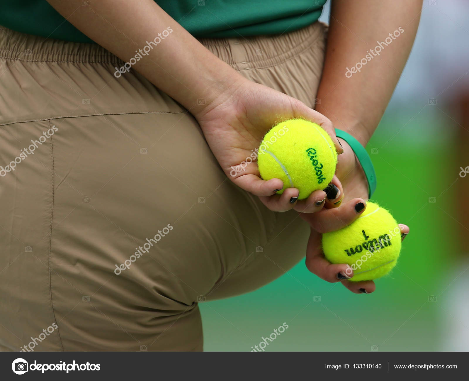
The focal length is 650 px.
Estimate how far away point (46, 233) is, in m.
0.48
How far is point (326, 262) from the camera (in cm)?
58.0
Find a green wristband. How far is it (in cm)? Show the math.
Position in the image: (361, 159)
Opposite edges: (338, 128), (375, 189)
Apparent size = √((375 − 338)² + (189 − 128)²) = 71 px
Actual size ≈ 6.4 cm
Distance = focal length × actual size / apparent size = 650 × 6.4 / 71 = 58.6 cm
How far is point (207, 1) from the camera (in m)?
0.52
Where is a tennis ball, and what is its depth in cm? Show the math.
Position in the image: (297, 155)
Opposite edges: (262, 140), (333, 172)
Apparent size = √((333 − 262)² + (172 − 140)²) = 78 px
Actual size ≈ 6.3 cm
Distance = focal length × actual size / apparent size = 650 × 6.3 / 78 = 52.5 cm
